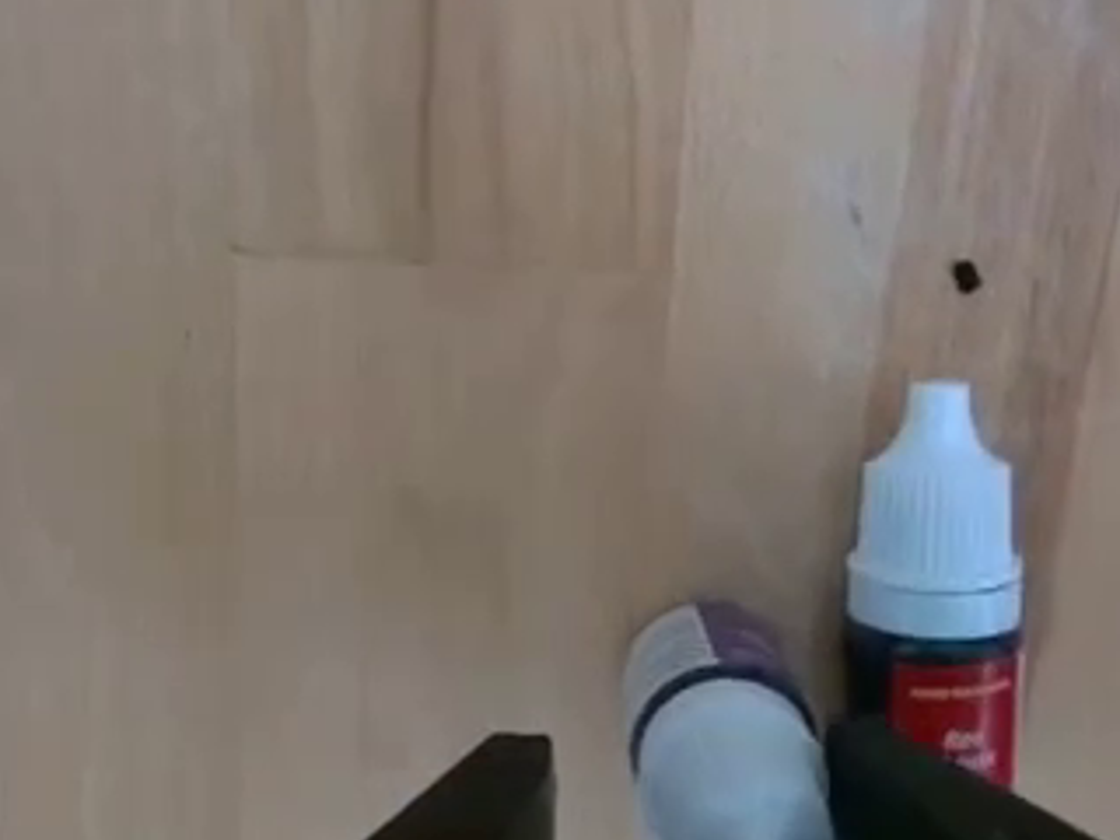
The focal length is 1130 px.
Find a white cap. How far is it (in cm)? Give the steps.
Location: (932, 561)
Edge pixels: (934, 383), (934, 638)
Size in pixels = 638 - 383 = 255 px
Physical size ≈ 2.6 cm
Depth = focal length · physical size / size in pixels = 1130 · 2.6 / 255 = 11.5 cm
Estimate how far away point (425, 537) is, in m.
0.123
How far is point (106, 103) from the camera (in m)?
0.111
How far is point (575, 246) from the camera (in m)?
0.115
